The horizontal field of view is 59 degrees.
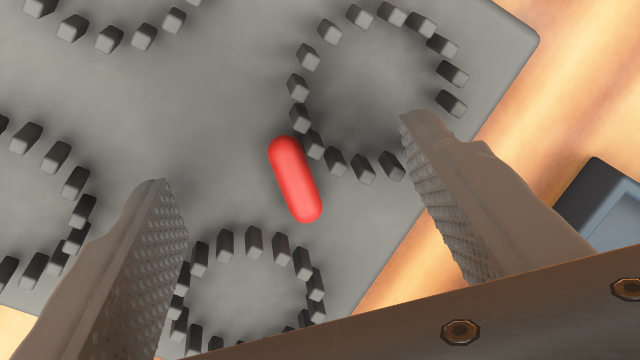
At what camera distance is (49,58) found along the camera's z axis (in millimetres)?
174

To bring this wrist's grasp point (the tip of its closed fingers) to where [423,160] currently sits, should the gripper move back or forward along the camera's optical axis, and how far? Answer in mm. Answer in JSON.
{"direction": "back", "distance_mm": 36}

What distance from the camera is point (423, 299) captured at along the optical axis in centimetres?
7.5

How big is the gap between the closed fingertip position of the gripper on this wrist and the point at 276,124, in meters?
0.020

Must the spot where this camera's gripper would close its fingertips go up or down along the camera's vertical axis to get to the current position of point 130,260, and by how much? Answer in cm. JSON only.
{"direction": "down", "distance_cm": 2.0}

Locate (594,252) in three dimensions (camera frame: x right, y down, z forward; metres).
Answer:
(0.045, 0.012, 0.092)

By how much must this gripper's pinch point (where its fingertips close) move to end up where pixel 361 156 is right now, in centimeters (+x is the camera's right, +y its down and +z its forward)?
(2.4, -0.8, 1.3)

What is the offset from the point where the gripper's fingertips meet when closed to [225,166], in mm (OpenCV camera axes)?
(-23, -4, 11)

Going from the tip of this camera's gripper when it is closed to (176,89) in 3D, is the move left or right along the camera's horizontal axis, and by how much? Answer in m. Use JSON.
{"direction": "left", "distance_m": 0.037}

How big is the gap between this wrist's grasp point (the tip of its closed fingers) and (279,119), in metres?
0.022

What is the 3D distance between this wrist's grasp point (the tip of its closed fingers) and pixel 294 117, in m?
0.020

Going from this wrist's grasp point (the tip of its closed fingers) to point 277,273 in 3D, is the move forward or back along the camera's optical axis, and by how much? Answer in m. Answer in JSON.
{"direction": "forward", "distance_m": 0.031}

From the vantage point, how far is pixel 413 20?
177mm

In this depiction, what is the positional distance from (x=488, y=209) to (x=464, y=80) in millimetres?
77

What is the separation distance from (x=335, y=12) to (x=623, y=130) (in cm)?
12.6

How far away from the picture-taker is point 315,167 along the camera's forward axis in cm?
20.1

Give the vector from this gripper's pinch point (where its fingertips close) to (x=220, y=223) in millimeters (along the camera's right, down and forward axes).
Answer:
(-26, 16, 19)

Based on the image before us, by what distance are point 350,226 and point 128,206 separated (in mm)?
83

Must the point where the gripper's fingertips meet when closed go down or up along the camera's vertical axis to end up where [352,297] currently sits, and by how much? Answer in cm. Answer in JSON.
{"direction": "down", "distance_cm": 4.7}

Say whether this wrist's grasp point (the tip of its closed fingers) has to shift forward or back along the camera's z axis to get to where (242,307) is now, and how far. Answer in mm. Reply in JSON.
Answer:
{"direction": "forward", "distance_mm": 35}
